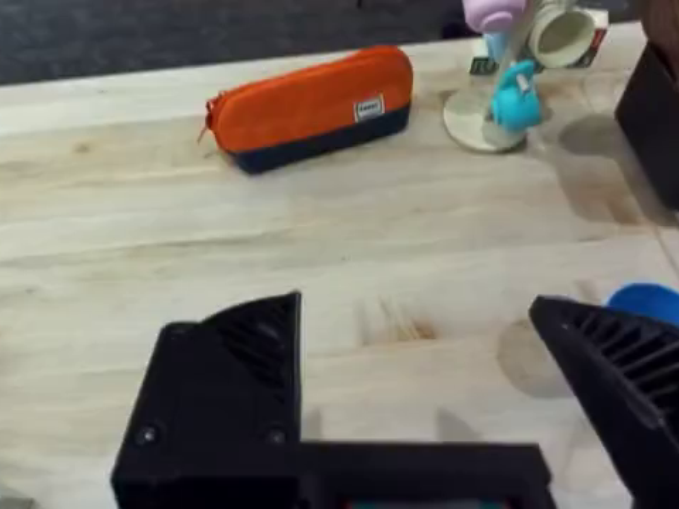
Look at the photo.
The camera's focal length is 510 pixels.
The longest measurement of the orange pouch is around 22.9 centimeters.
The orange pouch measures 9.9 centimeters across.
The orange pouch sits 56.1 centimeters from the camera.
